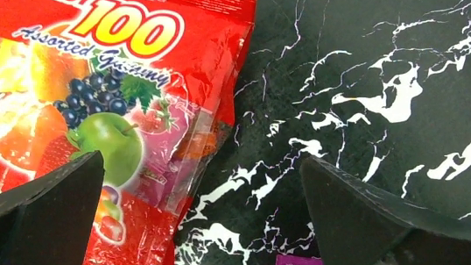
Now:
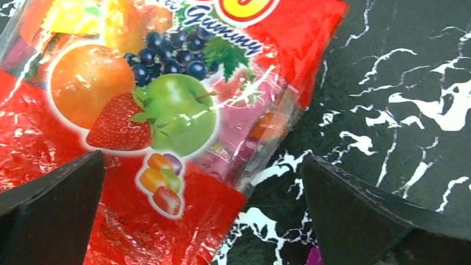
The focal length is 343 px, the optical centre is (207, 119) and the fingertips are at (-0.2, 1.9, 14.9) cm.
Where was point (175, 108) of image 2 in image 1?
[106, 144]
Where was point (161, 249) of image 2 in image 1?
out of view
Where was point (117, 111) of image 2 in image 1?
[56, 152]
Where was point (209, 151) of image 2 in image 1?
[141, 178]
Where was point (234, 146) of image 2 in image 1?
[160, 170]
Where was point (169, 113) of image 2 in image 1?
[100, 149]
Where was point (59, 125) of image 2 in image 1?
[7, 172]
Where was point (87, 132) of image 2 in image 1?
[33, 174]
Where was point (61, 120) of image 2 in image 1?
[9, 168]
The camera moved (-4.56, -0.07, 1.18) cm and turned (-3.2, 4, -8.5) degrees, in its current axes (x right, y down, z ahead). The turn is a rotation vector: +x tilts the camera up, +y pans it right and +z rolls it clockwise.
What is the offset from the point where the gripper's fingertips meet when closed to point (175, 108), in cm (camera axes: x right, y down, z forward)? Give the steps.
In image 1: (106, 144)
Lens distortion: small
Corrected for the turn = (106, 144) rotated by (3.2, -4, 8.5) degrees = (78, 108)
Disparity in x = 78 − 175 = -97 px
Pixels from centre = 78 − 207 = -129 px
Depth = (focal length × move right − pixels from centre × move ahead) ÷ disparity = (343 × (-4.56) − (-129) × 1.18) ÷ (-97) = (-1564.08 − (-152.22)) ÷ (-97) = -1411.86 ÷ (-97) = 14.6 cm
Right of the camera = (x − centre x) × depth ÷ focal length = (175 − 207) × 14.6 ÷ 343 = -1.4 cm
Down from the camera = (y − centre y) × depth ÷ focal length = (108 − 119) × 14.6 ÷ 343 = -0.5 cm
Offset = (right, down, depth) − fingertips = (-1.4, -0.5, 14.6) − (-0.2, 1.9, 14.9) = (-1.2, -2.4, -0.3) cm
Between the fingers? no
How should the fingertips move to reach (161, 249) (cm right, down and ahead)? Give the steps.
In image 1: out of view, so can't triangulate
Estimated depth ≈ 14.9 cm
Right of the camera = (x − centre x) × depth ÷ focal length = (161 − 207) × 14.9 ÷ 343 = -2.0 cm
Down from the camera = (y − centre y) × depth ÷ focal length = (249 − 119) × 14.9 ÷ 343 = 5.6 cm
Offset = (right, down, depth) − fingertips = (-2.0, 5.6, 14.9) − (-0.2, 1.9, 14.9) = (-1.8, 3.7, 0.0) cm
Between the fingers? no
